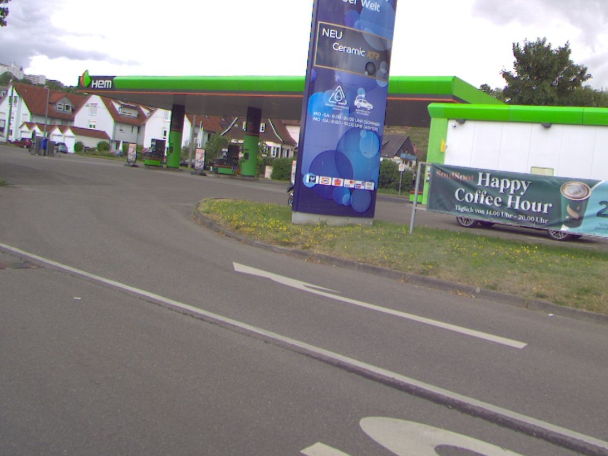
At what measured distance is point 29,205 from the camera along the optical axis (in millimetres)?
14141

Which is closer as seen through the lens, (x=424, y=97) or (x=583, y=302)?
(x=583, y=302)

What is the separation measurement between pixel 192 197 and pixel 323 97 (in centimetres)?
808

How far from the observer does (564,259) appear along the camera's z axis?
965cm

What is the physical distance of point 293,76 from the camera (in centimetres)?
2745

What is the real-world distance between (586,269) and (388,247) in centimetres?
360

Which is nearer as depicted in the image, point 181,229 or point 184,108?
point 181,229

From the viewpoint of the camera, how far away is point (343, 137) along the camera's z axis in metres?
12.8

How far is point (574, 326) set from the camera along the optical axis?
6.87m

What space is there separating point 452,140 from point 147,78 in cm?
2064

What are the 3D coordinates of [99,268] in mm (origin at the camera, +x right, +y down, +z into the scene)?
(-2787, 528, 8170)

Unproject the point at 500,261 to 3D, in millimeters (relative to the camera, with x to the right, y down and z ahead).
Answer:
(3534, 589, 9508)

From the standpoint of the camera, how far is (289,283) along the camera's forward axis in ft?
26.8

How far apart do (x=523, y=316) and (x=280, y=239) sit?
5434 mm

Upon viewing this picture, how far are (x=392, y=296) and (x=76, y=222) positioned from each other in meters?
7.35

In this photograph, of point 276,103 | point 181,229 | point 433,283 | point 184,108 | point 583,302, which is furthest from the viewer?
point 184,108

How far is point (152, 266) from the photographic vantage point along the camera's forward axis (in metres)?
8.59

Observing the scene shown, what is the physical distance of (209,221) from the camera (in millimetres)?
13084

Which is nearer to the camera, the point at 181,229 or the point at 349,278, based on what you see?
the point at 349,278

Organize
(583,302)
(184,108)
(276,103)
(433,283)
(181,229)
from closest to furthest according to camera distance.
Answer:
(583,302) < (433,283) < (181,229) < (276,103) < (184,108)

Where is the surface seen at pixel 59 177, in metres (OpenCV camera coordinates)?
(-8.94, -1.83, 21.94)

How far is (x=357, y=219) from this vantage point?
43.4 ft

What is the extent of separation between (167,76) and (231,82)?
5.98m
